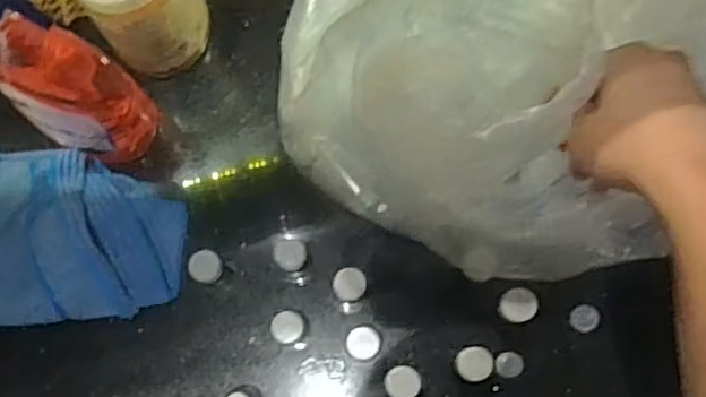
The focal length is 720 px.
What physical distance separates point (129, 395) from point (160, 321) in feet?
0.230

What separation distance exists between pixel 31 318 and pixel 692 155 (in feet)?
1.626

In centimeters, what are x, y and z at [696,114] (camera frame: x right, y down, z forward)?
(17.2, -3.9, 41.3)

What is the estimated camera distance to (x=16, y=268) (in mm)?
574

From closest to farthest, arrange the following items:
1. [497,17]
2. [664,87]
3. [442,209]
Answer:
[497,17]
[664,87]
[442,209]

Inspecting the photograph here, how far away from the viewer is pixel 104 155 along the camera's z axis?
0.616m

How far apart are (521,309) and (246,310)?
22.3cm

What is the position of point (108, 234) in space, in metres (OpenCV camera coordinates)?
(-0.209, 0.030, 0.586)

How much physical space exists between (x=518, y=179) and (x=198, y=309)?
28.2cm

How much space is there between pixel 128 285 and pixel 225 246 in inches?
3.60

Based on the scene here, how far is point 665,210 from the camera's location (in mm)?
407

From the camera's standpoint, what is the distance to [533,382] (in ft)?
1.937

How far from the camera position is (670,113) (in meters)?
0.412

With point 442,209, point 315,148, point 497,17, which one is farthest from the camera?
point 315,148

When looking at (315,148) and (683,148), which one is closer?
(683,148)

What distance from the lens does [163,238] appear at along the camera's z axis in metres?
0.613

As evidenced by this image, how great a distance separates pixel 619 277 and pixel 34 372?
0.507 meters

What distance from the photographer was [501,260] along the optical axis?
55.3cm

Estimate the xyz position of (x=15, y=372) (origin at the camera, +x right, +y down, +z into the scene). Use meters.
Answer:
(-0.310, 0.158, 0.604)

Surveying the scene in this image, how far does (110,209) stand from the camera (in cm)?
59.3

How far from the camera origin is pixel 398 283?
2.028 feet

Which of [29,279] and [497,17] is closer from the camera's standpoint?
[497,17]

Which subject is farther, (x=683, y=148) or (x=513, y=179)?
(x=513, y=179)
